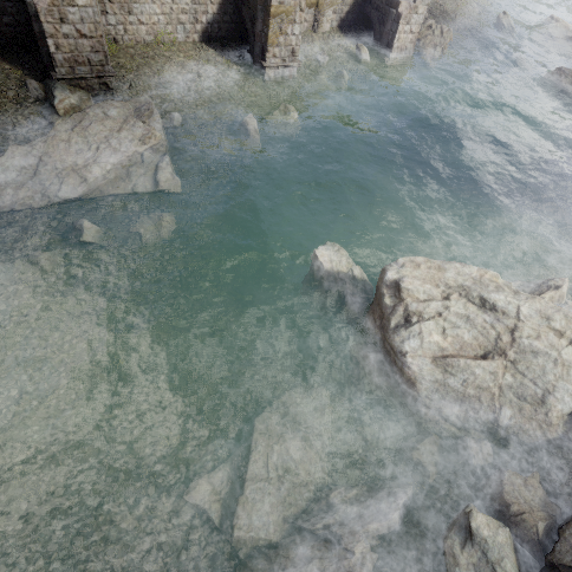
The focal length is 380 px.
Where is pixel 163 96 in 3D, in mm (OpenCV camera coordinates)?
(-5635, -8809, 18730)

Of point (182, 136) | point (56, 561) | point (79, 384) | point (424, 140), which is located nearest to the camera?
point (56, 561)

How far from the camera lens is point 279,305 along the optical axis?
1343 centimetres

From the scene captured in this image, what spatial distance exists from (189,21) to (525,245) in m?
19.9

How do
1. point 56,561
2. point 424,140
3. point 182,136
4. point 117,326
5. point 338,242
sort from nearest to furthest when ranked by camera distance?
point 56,561, point 117,326, point 338,242, point 182,136, point 424,140

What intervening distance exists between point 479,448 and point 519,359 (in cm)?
264

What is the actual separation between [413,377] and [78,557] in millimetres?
8889

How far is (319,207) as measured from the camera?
55.4 ft

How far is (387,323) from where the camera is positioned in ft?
34.5

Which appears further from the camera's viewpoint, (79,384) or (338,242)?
(338,242)

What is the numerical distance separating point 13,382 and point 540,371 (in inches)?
565

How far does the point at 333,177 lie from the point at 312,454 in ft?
42.4

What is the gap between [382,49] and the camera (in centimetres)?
2516

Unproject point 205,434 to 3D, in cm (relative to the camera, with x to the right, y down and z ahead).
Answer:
(-220, 411, 1033)

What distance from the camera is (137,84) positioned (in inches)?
735

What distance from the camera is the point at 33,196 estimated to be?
13991 mm

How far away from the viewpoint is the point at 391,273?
10.5 m

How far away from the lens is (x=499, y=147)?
21.9 m

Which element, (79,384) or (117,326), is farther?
(117,326)

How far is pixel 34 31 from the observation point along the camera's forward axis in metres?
15.9

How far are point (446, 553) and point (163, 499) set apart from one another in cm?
666

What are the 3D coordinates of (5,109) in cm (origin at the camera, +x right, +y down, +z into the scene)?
(-1085, -681, 1594)
